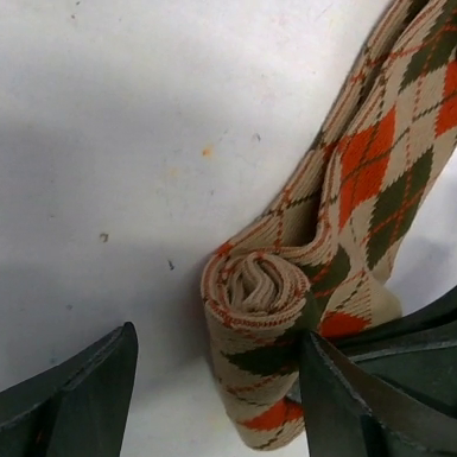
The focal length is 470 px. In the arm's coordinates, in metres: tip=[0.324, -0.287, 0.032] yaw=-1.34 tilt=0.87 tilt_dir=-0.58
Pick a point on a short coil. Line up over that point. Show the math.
Short coil: at (260, 340)
Going straight down, the gripper lands at: (216, 338)
Error right in the image ≈ 0.010 m
Error up in the image ≈ 0.000 m
Image right, in the arm's axes = (cos(yaw), sin(yaw)) = (cos(-1.34), sin(-1.34)) = (0.229, -0.973)
Image up, in the arm's axes = (-sin(yaw), cos(yaw)) = (0.973, 0.229)
Move = error right × image right + error up × image up = 0.010 × (0.229, -0.973) + 0.000 × (0.973, 0.229) = (0.002, -0.010) m
Target = tip + move = (0.324, -0.287) + (0.002, -0.010) = (0.326, -0.297) m
Distance to move = √(0.002² + (-0.010)²) = 0.010 m
Lined up before moving (within 0.02 m)? 0.010 < 0.02, so yes
